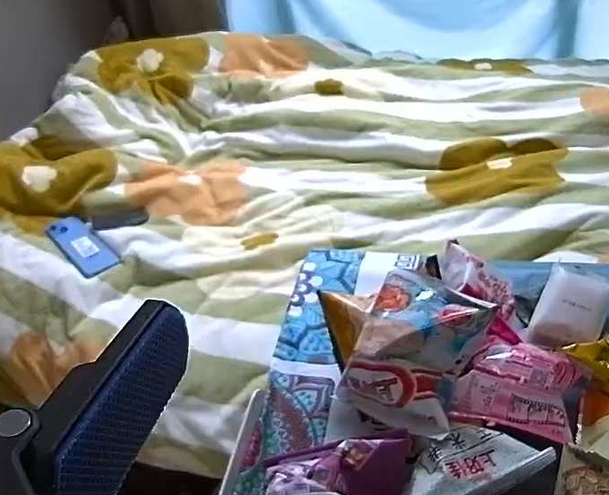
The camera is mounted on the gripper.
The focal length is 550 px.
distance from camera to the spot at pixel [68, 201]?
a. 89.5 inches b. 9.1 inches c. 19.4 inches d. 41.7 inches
d

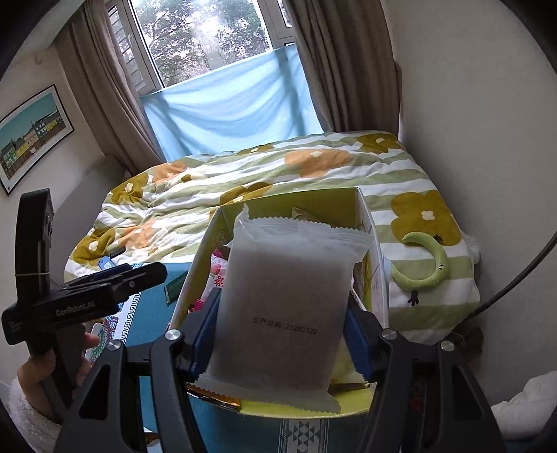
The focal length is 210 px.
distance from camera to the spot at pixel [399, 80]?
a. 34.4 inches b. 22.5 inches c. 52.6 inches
a

